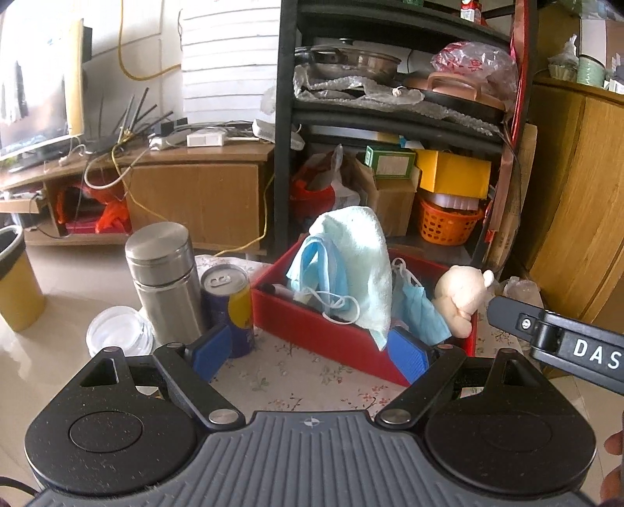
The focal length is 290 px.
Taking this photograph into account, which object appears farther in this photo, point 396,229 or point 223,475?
point 396,229

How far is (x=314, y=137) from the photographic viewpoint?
940mm

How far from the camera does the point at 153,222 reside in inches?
29.66

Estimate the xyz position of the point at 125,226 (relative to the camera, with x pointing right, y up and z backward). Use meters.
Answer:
(-0.591, 0.118, -0.789)

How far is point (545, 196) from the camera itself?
0.676 m

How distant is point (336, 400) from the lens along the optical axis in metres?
0.311

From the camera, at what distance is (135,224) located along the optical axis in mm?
762

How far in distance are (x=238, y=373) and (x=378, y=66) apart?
2.185 feet

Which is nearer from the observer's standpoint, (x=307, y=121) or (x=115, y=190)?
(x=307, y=121)

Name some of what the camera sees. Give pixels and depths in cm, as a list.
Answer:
- floral tablecloth (296, 374): 33.7 cm
- red tray (312, 332): 34.4 cm
- pleated blue face mask (319, 269): 33.4 cm
- cream plush bear (460, 296): 31.9 cm
- pale terry towel (351, 250): 37.7 cm

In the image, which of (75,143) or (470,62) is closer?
(470,62)

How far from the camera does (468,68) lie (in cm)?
44.7

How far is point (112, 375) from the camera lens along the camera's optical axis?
0.250 ft

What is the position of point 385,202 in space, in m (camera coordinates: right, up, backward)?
(0.202, 0.166, -0.769)

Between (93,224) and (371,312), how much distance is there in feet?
3.065

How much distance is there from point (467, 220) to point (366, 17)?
614 millimetres

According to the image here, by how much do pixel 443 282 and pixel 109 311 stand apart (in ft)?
1.250

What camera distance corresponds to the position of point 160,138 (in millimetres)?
683
